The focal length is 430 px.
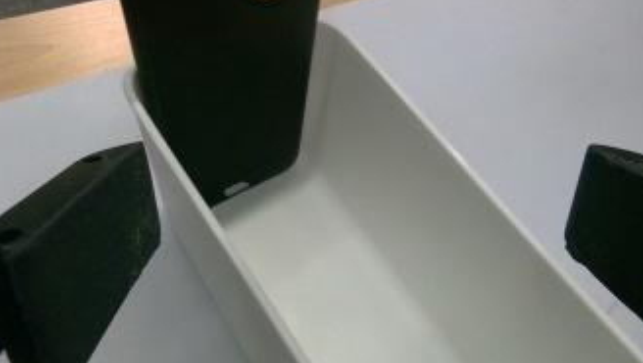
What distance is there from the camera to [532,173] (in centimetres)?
29.6

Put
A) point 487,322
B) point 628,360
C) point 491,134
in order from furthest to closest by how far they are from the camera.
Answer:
point 491,134, point 487,322, point 628,360

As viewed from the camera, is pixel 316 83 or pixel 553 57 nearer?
pixel 316 83

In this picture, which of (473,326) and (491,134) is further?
(491,134)

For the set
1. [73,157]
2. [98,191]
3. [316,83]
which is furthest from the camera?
[73,157]

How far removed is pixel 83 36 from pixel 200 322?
0.243 meters

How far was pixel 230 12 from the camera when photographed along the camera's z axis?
0.538ft

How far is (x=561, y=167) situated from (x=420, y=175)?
7.17 inches

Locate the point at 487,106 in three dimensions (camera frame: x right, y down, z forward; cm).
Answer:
(12.9, -5.8, 32.7)

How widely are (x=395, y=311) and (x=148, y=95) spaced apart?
155 mm

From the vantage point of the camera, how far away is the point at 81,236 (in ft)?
0.223

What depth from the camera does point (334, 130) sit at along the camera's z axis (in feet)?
0.737

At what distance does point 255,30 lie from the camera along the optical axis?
176 millimetres

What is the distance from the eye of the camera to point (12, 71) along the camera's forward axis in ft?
0.962

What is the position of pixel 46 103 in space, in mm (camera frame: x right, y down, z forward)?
(-163, -46, 257)

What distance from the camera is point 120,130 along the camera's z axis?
0.839ft

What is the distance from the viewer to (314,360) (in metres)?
0.199

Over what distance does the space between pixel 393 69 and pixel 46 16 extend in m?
0.263

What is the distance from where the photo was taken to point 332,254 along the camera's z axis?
0.231 m

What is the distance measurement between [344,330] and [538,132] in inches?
8.74

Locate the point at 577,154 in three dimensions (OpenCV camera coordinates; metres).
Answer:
(0.194, -0.021, 0.316)

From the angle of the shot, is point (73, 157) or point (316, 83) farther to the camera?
point (73, 157)
